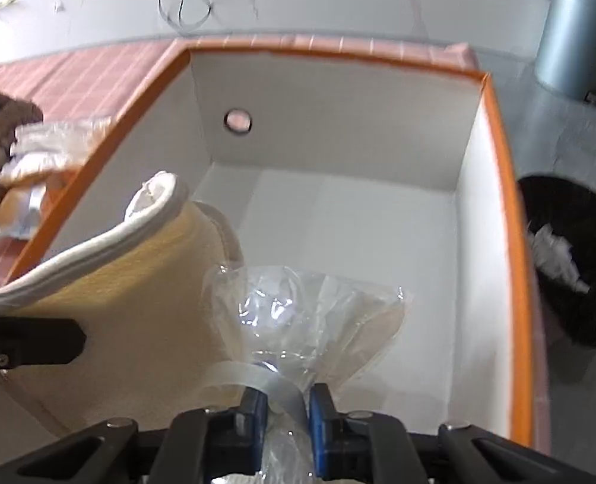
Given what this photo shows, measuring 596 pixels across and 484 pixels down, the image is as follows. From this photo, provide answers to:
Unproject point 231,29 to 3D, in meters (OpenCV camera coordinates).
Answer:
(-0.236, -0.780, 1.487)

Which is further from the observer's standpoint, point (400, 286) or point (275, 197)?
point (275, 197)

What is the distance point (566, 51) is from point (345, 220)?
127.8 centimetres

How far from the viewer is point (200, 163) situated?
356mm

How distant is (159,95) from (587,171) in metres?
1.120

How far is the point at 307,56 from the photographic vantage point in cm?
28.3

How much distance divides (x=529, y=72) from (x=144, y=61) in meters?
1.317

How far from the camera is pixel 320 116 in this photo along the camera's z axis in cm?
31.9

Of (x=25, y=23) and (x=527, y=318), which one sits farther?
(x=25, y=23)

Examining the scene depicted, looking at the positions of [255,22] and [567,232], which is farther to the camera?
[255,22]

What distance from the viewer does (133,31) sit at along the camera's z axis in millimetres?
1513

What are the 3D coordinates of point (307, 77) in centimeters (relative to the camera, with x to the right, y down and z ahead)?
(0.7, -11.4, 29.4)

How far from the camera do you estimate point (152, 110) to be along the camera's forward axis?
0.266m

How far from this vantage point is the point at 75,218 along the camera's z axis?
20.8 cm

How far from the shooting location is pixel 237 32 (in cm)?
149.7

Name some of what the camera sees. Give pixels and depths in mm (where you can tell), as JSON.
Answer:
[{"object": "cream cloth", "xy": [155, 303]}, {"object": "black waste bin", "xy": [588, 268], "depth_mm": 604}]

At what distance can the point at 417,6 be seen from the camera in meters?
1.317

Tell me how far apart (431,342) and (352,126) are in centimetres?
16.3
